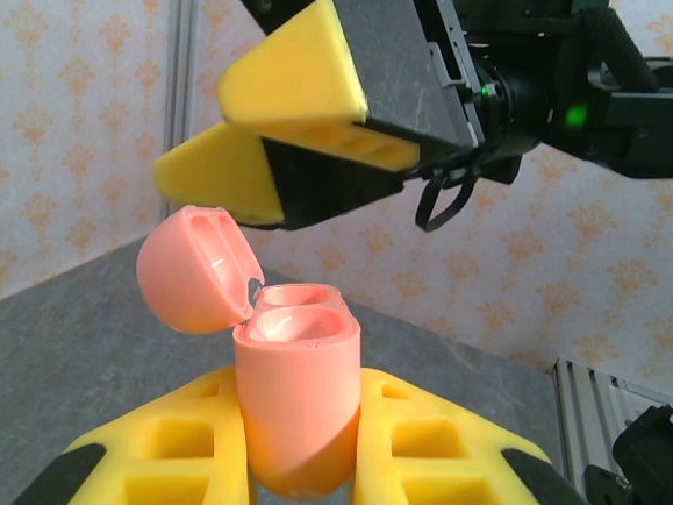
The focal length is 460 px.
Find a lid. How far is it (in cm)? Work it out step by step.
Location: (199, 271)
Edges: (170, 218), (225, 328)
Size in pixels = sqrt((225 - 170)^2 + (328 - 218)^2) = 123 px
Physical size ≈ 1.9 cm
Distance = focal length * physical size / size in pixels = 460 * 1.9 / 123 = 7.1 cm
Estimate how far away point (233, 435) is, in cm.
6.5
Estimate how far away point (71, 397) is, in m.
0.48
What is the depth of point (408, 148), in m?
0.13
